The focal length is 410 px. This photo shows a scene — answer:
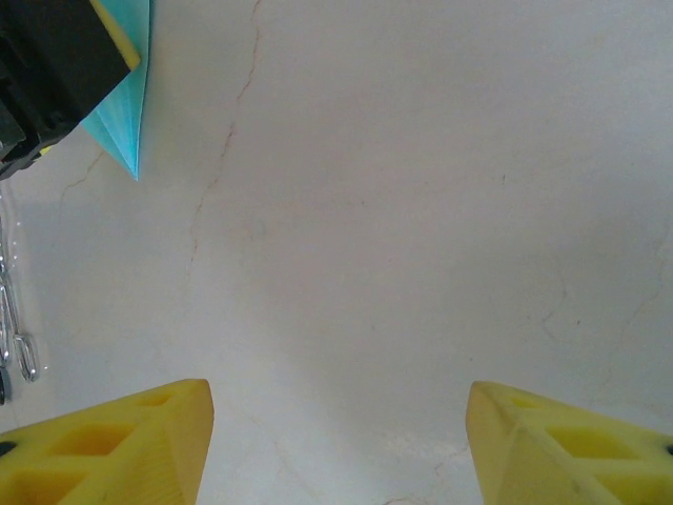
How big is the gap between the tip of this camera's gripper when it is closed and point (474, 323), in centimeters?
6.9

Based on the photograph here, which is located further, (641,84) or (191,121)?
(191,121)

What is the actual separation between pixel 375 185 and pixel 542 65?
0.066 m

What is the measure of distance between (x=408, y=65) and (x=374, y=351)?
109 mm

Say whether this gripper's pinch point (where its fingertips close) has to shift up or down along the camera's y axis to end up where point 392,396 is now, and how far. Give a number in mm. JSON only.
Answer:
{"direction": "down", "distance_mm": 24}

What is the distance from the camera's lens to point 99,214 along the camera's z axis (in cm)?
28.3

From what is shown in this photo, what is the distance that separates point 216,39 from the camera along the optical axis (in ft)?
0.650

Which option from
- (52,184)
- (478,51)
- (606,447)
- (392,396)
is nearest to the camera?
(606,447)

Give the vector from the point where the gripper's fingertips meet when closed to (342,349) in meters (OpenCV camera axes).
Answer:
(0.002, 0.008, 0.083)

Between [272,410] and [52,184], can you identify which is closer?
[272,410]

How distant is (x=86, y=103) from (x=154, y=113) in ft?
0.149

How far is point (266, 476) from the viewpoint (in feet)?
0.705

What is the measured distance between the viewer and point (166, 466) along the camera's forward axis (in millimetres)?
72

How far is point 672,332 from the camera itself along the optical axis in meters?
0.112

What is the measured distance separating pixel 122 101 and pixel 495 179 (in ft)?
0.690

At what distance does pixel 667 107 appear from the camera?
0.107 meters

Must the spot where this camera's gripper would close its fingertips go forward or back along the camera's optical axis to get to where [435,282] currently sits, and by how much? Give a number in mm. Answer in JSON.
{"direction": "forward", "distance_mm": 55}

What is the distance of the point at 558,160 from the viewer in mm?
123

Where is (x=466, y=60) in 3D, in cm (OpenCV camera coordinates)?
(4.3, -6.3, 13.4)

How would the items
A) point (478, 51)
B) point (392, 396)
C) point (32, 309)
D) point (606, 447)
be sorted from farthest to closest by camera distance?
point (32, 309) > point (392, 396) > point (478, 51) > point (606, 447)

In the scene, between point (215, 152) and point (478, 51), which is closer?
point (478, 51)

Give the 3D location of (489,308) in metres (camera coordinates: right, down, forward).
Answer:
(0.052, 0.019, 0.139)

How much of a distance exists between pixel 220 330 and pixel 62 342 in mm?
212

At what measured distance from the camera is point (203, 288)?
0.226 meters

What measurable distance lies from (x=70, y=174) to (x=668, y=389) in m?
0.355

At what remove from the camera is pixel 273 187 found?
0.188 metres

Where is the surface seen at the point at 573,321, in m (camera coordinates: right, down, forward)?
(0.073, 0.021, 0.125)
